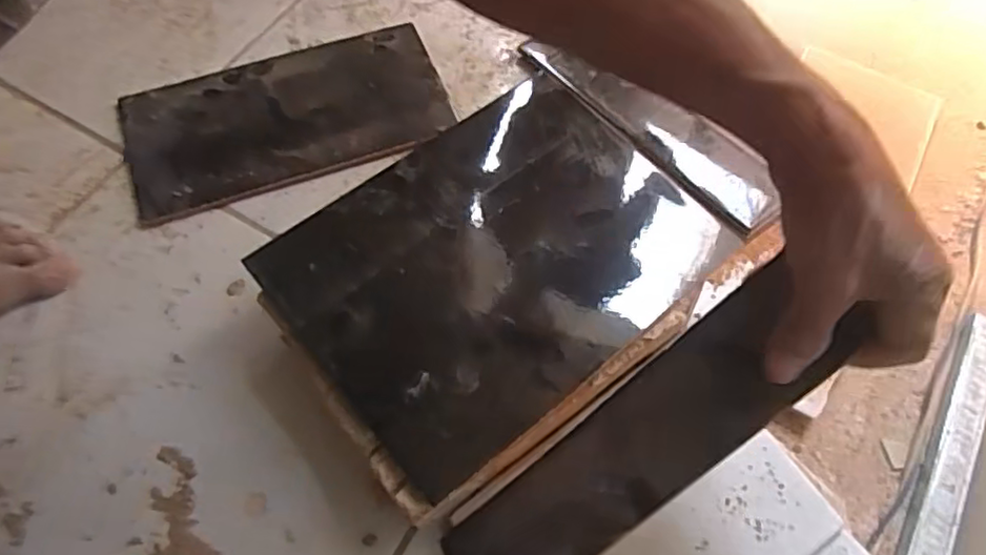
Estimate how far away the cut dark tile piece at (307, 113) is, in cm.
63.5
